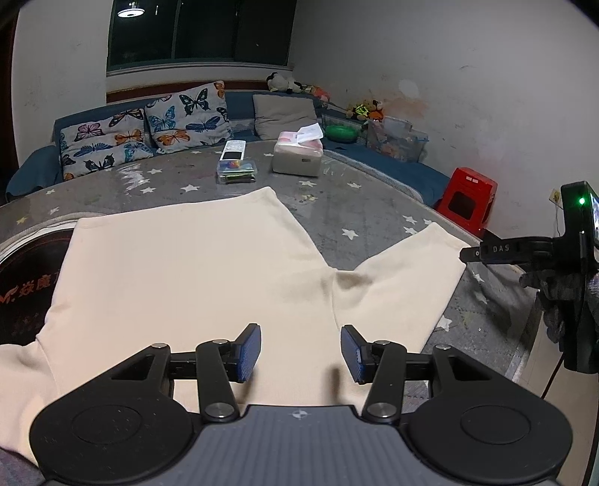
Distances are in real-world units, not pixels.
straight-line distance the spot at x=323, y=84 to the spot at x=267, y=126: 100.6cm.
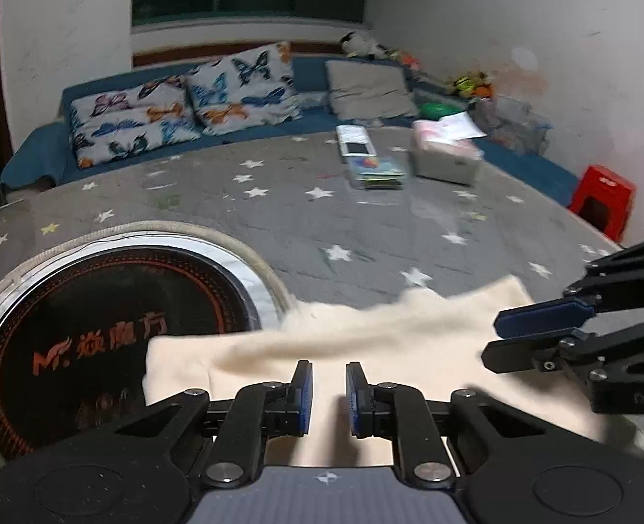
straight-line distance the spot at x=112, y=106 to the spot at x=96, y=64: 36.2cm.
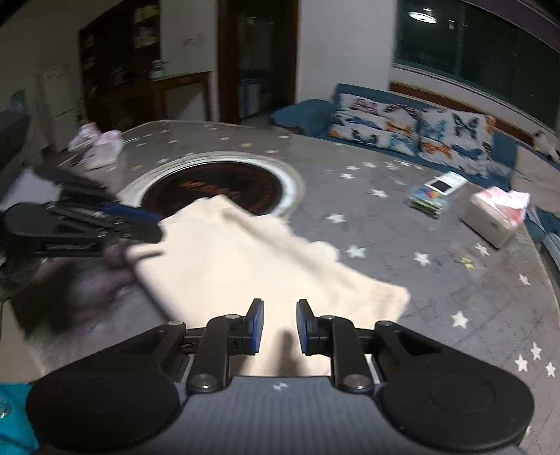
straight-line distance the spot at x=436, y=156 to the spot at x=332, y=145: 138.5cm.
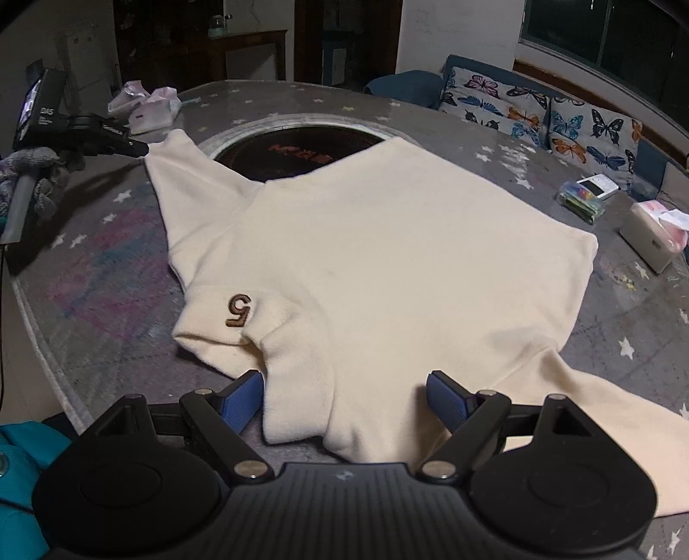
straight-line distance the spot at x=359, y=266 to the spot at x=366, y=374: 8.4cm.
